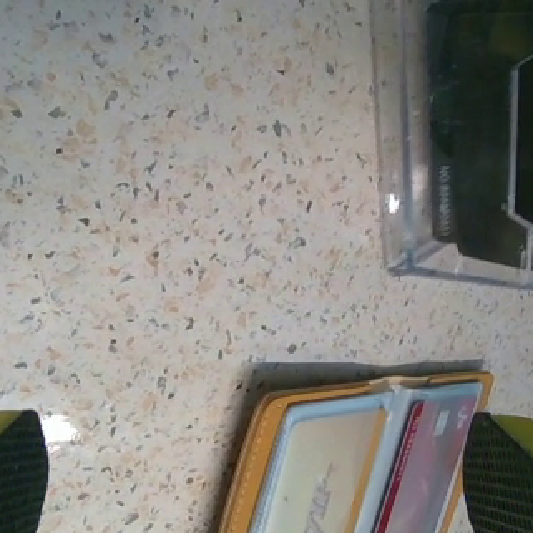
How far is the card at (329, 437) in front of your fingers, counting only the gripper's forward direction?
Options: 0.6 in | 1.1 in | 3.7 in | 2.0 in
3.7 in
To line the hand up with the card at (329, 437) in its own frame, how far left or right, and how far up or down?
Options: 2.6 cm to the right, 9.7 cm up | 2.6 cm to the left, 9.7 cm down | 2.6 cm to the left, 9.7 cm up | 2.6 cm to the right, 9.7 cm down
2.6 cm to the right, 9.7 cm down
